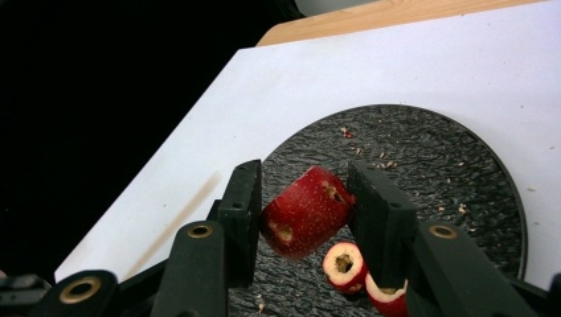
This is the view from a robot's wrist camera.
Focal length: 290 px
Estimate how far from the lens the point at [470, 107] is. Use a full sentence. From the lens, the point at [470, 107] is about 21.5 cm away.
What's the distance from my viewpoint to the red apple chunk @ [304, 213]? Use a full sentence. The photo places the red apple chunk @ [304, 213] at a depth of 9.0 cm.
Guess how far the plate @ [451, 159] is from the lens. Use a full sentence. Looking through the camera, the plate @ [451, 159] is about 18.3 cm away.
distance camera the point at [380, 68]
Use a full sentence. The range from the camera to the point at [380, 68] is 29.9 cm.
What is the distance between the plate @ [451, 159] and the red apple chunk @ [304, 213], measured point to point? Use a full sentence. The Euclidean distance from the plate @ [451, 159] to the red apple chunk @ [304, 213] measures 13.9 cm.
